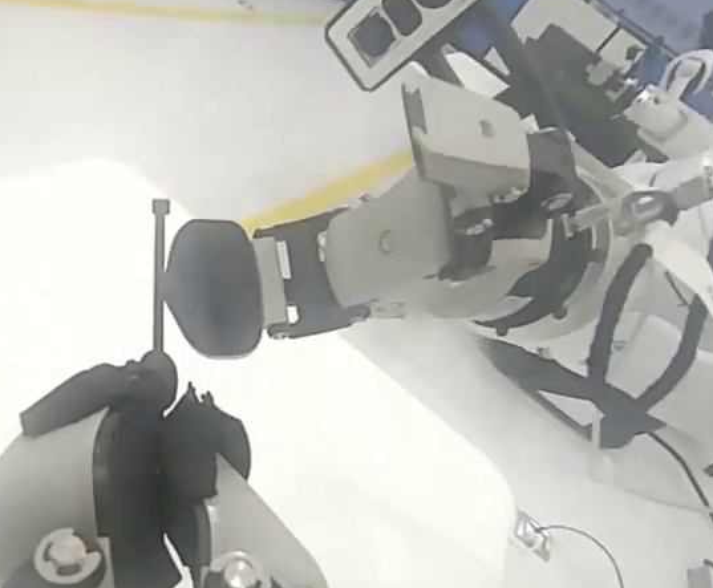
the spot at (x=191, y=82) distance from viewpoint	3.0 m
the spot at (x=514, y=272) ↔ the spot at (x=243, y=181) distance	2.4 m
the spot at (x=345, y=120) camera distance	4.0 m
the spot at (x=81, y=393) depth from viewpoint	0.1 m
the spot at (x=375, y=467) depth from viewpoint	0.6 m
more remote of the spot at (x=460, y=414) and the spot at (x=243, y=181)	the spot at (x=243, y=181)
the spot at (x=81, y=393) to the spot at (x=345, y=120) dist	4.1 m
